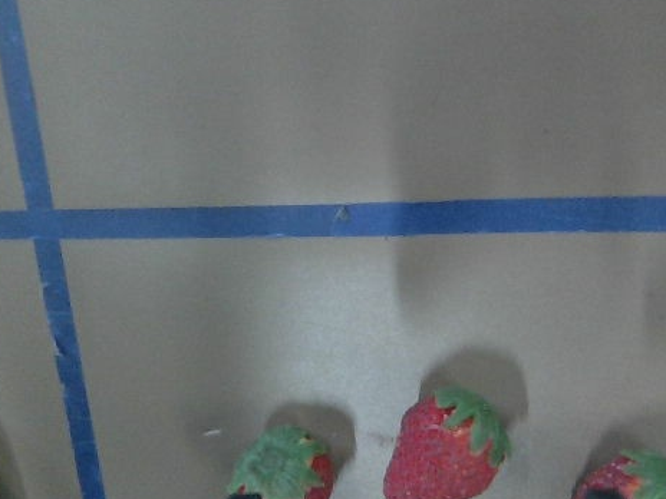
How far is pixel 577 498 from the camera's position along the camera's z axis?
0.624ft

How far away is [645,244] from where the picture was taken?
0.585 feet

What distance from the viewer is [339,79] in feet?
0.617

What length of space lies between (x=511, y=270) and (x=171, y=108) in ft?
0.362

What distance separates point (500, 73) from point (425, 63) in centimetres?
2.0

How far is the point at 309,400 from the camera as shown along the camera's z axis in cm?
21.4

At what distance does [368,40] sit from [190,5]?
0.171 feet

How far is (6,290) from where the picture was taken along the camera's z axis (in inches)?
9.07

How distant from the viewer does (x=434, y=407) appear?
0.602 feet

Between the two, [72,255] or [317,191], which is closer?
[317,191]

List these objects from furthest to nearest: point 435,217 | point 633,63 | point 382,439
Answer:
1. point 382,439
2. point 435,217
3. point 633,63

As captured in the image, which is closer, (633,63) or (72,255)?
(633,63)

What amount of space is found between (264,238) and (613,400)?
115mm

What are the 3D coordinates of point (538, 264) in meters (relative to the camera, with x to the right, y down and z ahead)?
(0.059, 0.004, 0.186)

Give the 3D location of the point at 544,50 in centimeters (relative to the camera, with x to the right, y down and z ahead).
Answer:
(5.5, -5.2, 17.4)

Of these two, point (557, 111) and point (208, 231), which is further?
point (208, 231)

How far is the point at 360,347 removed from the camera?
0.674 feet

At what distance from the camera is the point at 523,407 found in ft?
0.648

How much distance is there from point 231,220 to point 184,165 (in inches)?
0.84

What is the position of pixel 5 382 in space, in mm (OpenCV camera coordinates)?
(-115, 47, 239)

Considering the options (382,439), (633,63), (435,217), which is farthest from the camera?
(382,439)

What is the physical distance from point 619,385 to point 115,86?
173 mm

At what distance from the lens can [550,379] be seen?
19.4 cm
